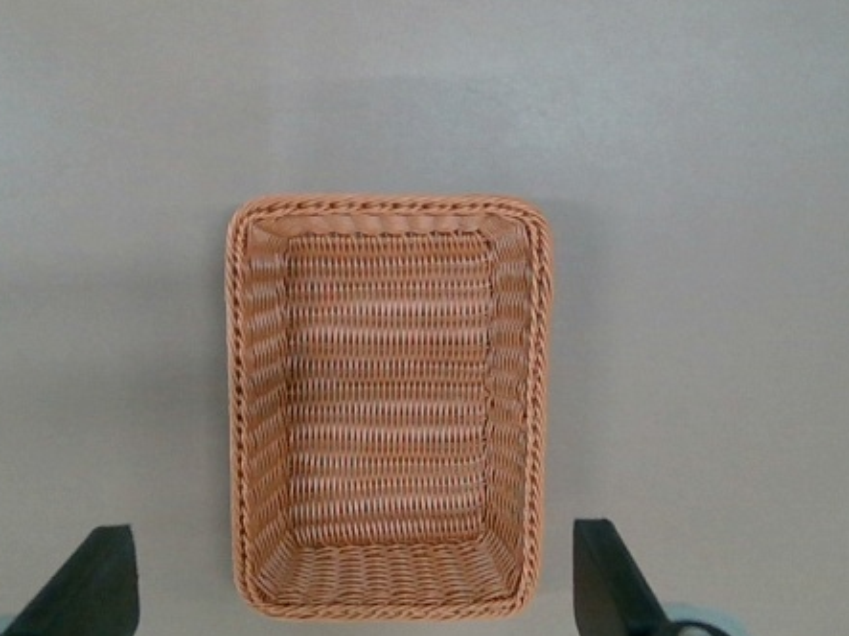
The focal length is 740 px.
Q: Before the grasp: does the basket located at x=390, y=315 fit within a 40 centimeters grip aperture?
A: yes
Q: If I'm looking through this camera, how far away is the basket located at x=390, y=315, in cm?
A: 61.5
